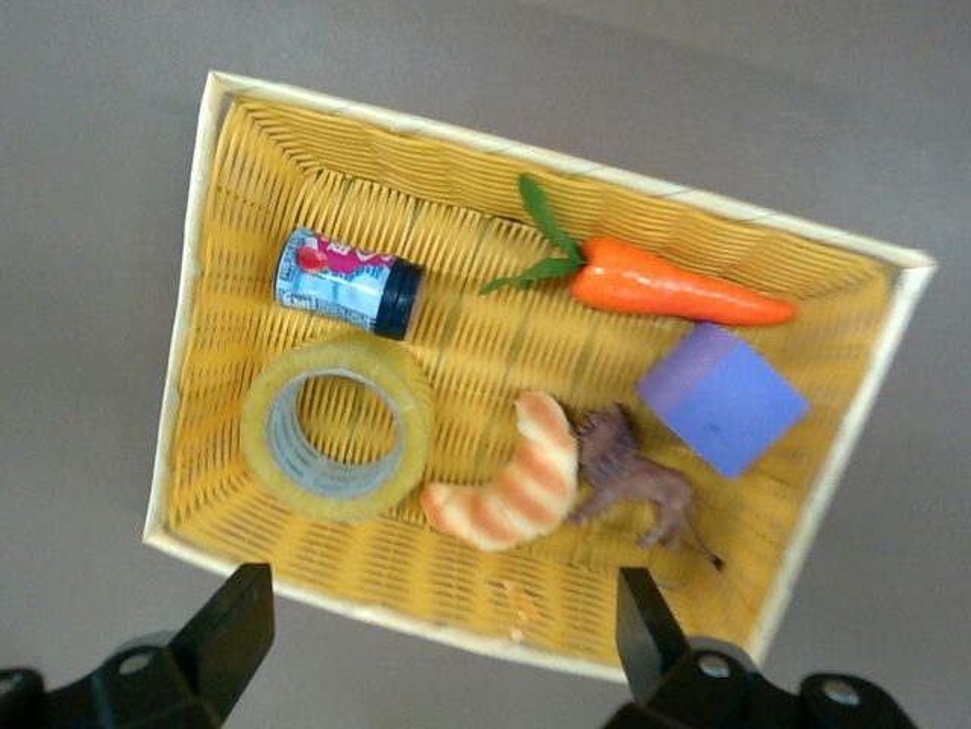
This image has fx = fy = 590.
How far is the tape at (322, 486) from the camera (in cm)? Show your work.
True size ≈ 11.1 cm
Opposite edges: (241, 427), (431, 427)
Size in the image = 431 - 241 = 190 px
Depth = focal length × true size / size in the image = 590 × 11.1 / 190 = 34.5 cm
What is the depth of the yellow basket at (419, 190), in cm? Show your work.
True size ≈ 38.2 cm
Opposite edges: (177, 312), (834, 487)
Size in the image = √((834 - 177)² + (487 - 312)²) = 680 px
Depth = focal length × true size / size in the image = 590 × 38.2 / 680 = 33.1 cm
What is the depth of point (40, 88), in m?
0.357
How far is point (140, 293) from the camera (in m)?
0.384
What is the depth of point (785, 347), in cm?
37.5
